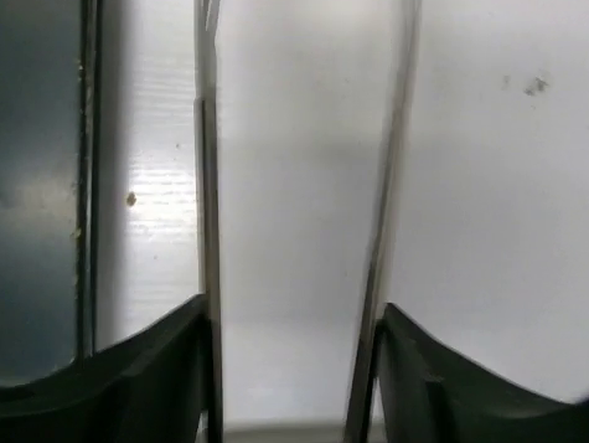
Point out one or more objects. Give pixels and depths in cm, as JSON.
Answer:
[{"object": "tong blades", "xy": [205, 200], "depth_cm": 24.1}]

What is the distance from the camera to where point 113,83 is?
0.231 metres

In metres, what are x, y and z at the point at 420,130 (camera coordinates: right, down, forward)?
(0.063, -0.044, 0.241)

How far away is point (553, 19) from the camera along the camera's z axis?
23.7 cm

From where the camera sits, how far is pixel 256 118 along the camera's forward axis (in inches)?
9.33

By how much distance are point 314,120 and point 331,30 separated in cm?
4.2

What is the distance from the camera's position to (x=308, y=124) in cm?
23.9

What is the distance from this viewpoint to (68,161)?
0.235 meters

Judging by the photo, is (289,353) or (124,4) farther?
(289,353)

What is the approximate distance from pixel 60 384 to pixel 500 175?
8.85 inches

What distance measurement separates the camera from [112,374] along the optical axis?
0.087 m

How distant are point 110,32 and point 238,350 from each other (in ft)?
0.534

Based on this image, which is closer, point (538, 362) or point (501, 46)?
point (501, 46)

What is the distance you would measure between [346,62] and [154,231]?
0.404 ft

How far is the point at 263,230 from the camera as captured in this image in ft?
0.801

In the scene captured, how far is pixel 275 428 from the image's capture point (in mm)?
256

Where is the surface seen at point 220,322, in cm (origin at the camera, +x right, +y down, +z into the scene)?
(-3.8, 5.2, 24.9)

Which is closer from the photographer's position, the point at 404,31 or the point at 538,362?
the point at 404,31
